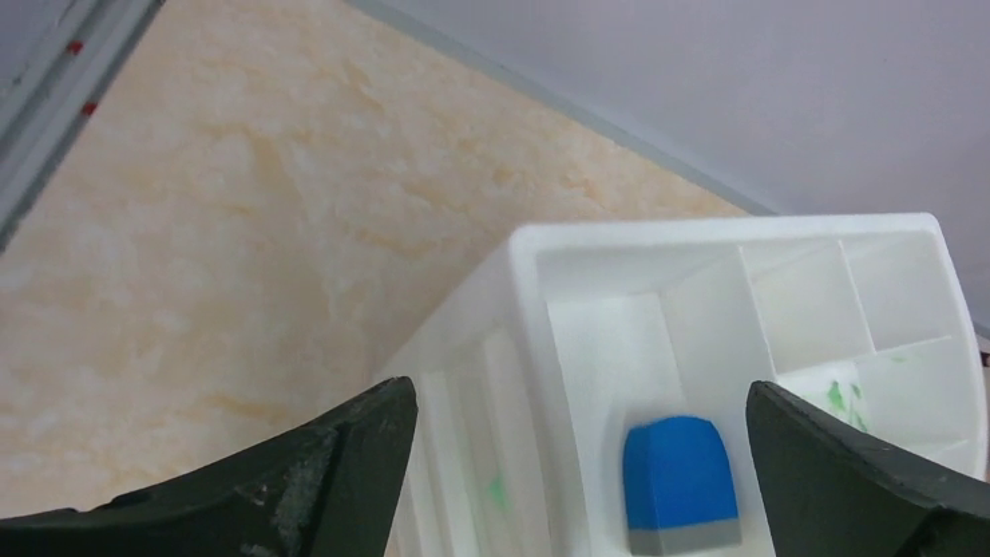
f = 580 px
**gripper aperture needed for the small blue block at x=682, y=514 (m)? No need to be exact.**
0.04

**At what distance from the camera does the white plastic compartment tray at x=616, y=324 appear (m)? No need to be exact.**
0.25

**What is the depth value of the small blue block at x=682, y=514 (m)? No need to be exact.**
0.22

